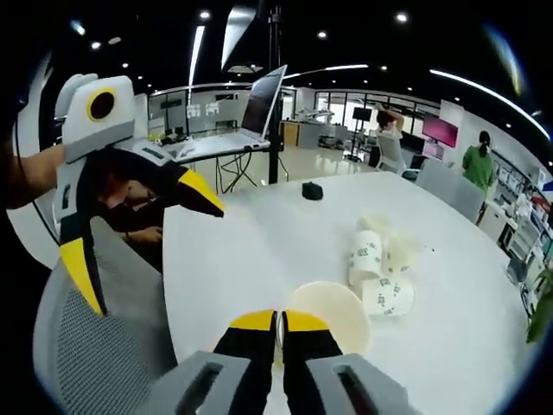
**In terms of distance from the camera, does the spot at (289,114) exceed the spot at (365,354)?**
yep

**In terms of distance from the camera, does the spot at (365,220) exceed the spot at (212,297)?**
yep

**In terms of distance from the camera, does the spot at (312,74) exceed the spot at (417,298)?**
yep

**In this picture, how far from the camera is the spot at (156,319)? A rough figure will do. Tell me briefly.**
207 millimetres from the camera.

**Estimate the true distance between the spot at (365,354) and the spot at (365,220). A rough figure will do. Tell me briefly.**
Close to 232 millimetres.

